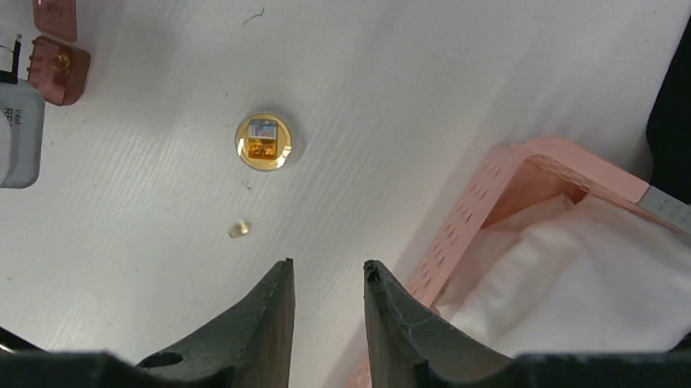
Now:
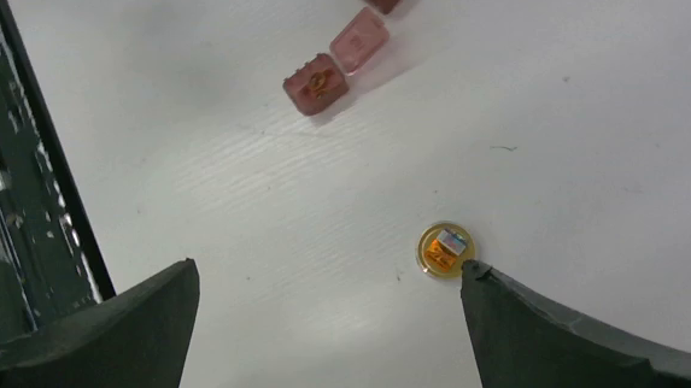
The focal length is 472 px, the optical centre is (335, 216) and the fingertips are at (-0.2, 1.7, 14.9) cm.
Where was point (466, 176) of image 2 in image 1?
[240, 64]
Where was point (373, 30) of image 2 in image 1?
out of view
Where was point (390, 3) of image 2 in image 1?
out of view
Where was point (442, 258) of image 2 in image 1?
[264, 150]
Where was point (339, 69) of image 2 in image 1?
[63, 43]
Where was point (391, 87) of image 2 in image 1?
[125, 28]
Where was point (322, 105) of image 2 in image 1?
[79, 87]
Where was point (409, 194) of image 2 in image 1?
[207, 112]
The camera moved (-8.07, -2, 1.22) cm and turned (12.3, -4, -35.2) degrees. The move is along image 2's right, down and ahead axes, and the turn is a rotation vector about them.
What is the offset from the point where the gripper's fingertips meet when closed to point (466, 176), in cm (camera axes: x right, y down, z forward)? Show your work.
Match in image 1: (240, 64)
Lens distortion: small
Corrected for the turn = (240, 64) rotated by (-12.3, 4, 35.2) degrees = (345, 149)
Shift in x = 345 − 466 = -121 px
Pixels from centre = 345 − 335 = 10 px
Depth = (focal length × move right − pixels from centre × move ahead) ÷ shift = (472 × (-8.07) − 10 × 1.22) ÷ (-121) = (-3809.04 − 12.2) ÷ (-121) = -3821.24 ÷ (-121) = 31.6 cm
Right of the camera = (x − centre x) × depth ÷ focal length = (466 − 335) × 31.6 ÷ 472 = 8.8 cm
Down from the camera = (y − centre y) × depth ÷ focal length = (176 − 216) × 31.6 ÷ 472 = -2.7 cm
Offset = (right, down, depth) − fingertips = (8.8, -2.7, 31.6) − (-0.2, 1.7, 14.9) = (9.0, -4.4, 16.7) cm
If I closed now, would that point be between the fingertips? no
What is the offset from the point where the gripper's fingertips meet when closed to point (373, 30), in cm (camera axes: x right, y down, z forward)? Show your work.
Match in image 1: out of view, so can't triangulate
Depth ≈ 30.1 cm
Right of the camera = (x − centre x) × depth ÷ focal length = (373 − 335) × 30.1 ÷ 472 = 2.4 cm
Down from the camera = (y − centre y) × depth ÷ focal length = (30 − 216) × 30.1 ÷ 472 = -11.9 cm
Offset = (right, down, depth) − fingertips = (2.4, -11.9, 30.1) − (-0.2, 1.7, 14.9) = (2.6, -13.6, 15.2) cm
If I closed now, would that point be between the fingertips? no
